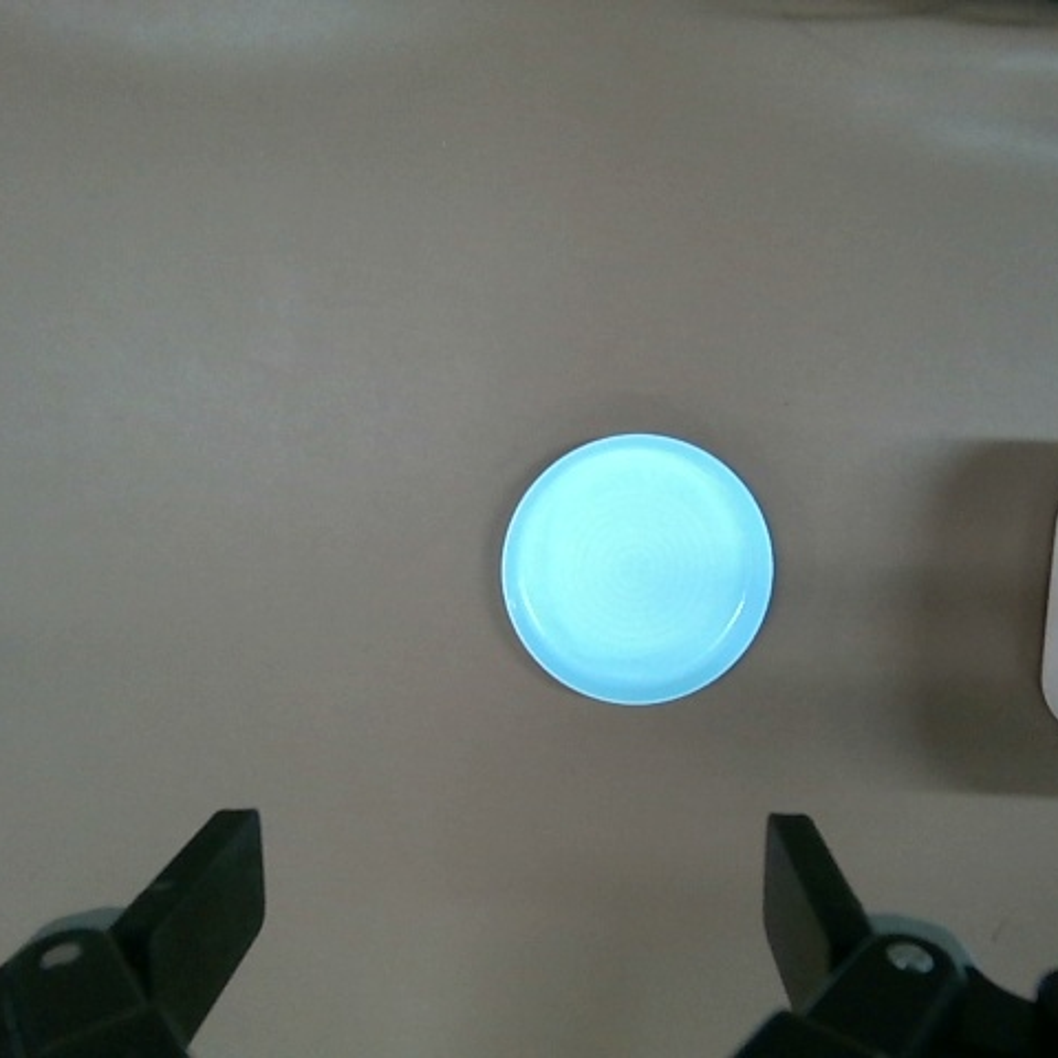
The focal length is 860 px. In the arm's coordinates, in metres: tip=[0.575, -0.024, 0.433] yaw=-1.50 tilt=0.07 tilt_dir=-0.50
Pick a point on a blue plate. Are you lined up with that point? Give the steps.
Blue plate: at (635, 556)
Where the gripper would land: (531, 609)
Offset right in the picture ≈ 0.074 m
Offset up in the picture ≈ 0.035 m
Picture right, in the arm's axes = (cos(yaw), sin(yaw)) = (cos(-1.50), sin(-1.50)) = (0.071, -0.997)
Picture up, in the arm's axes = (-sin(yaw), cos(yaw)) = (0.997, 0.071)
Move = offset right × picture right + offset up × picture up = 0.074 × (0.071, -0.997) + 0.035 × (0.997, 0.071) = (0.040, -0.071) m
Goal = tip + move = (0.575, -0.024) + (0.040, -0.071) = (0.615, -0.095) m
Length of the move = √(0.040² + (-0.071)²) = 0.081 m
Lined up (within 0.02 m)? 0.081 ≥ 0.02, so no
